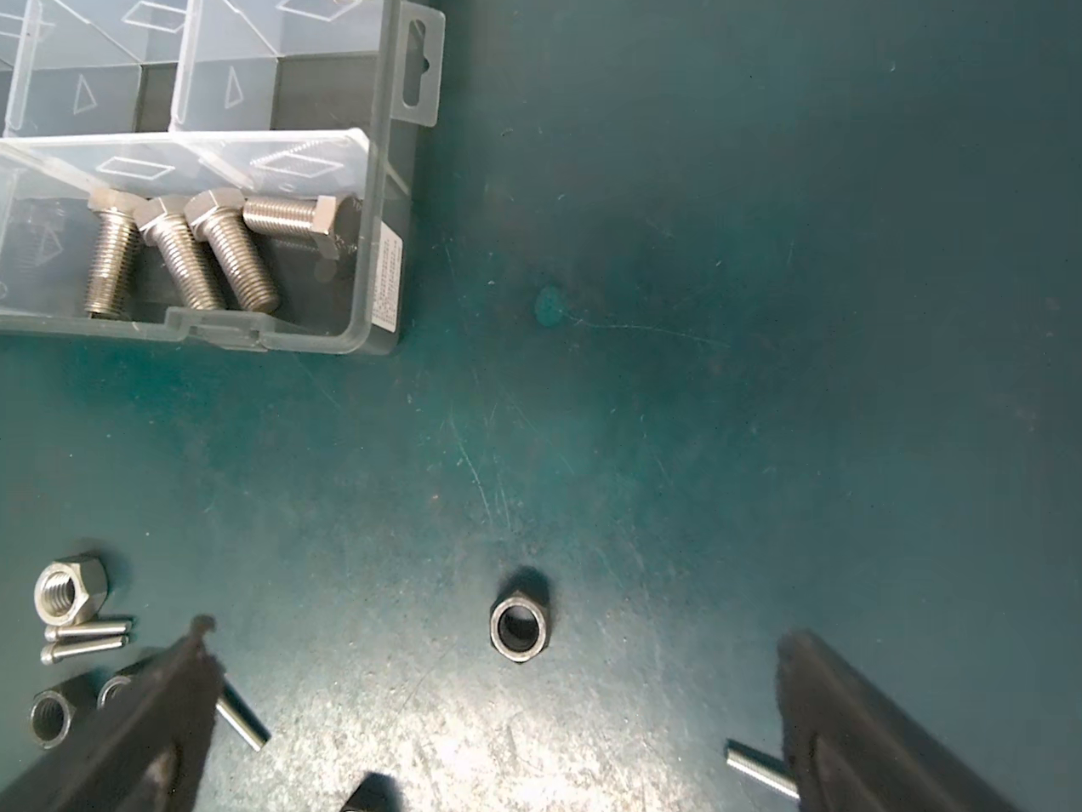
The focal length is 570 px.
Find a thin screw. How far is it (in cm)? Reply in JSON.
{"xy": [57, 650], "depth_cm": 24.2}
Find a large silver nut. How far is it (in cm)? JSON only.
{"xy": [68, 594], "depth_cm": 24.9}
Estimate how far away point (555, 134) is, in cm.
24.4
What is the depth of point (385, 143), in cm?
20.4
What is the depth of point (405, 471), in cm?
23.3
